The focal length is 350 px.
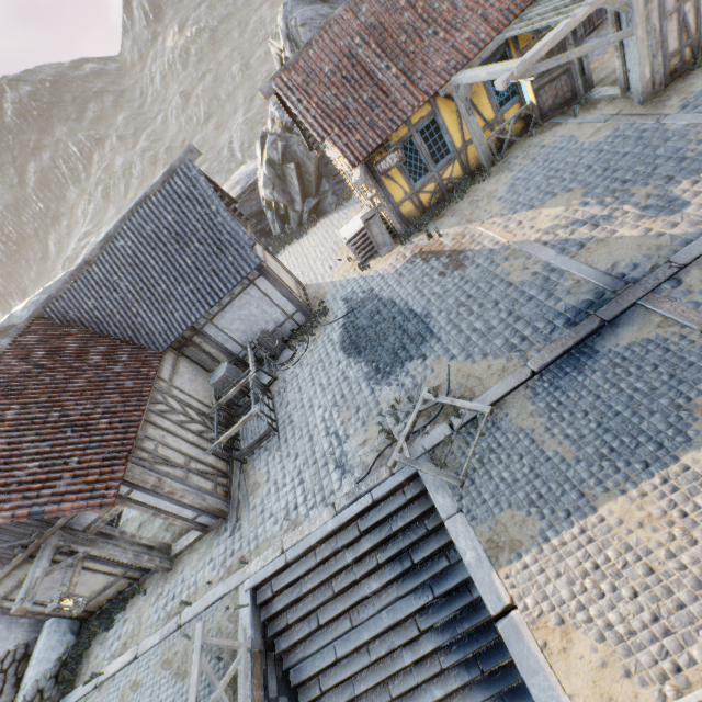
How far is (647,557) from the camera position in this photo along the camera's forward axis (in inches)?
162

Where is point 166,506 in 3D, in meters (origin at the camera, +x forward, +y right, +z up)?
(8.29, -4.36, -3.67)

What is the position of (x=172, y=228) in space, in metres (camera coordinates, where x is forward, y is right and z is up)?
(10.60, -5.38, 3.69)

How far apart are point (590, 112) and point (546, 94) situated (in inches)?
56.0

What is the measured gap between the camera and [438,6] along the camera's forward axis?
9.78m

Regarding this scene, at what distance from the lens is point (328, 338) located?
11242 mm

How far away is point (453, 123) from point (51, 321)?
14255mm

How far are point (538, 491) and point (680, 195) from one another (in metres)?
6.25

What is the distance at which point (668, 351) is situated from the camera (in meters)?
5.24

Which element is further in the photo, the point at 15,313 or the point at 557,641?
the point at 15,313

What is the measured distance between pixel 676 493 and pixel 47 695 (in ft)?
45.5

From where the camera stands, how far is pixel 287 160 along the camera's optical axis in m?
18.5

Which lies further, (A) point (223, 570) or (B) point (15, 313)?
(B) point (15, 313)

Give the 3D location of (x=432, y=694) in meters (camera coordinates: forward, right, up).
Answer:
(5.97, 1.39, -5.85)

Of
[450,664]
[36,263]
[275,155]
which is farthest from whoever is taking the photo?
[36,263]

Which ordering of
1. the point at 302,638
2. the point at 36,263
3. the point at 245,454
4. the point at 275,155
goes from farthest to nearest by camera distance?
1. the point at 36,263
2. the point at 275,155
3. the point at 245,454
4. the point at 302,638

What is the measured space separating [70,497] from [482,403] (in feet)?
25.8

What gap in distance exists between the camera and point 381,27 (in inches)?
395

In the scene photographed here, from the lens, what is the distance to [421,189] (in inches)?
452

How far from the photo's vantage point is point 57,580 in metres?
8.70

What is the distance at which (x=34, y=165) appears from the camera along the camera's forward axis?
72.9 m

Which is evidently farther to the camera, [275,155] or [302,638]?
[275,155]

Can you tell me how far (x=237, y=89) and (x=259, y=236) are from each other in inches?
2023
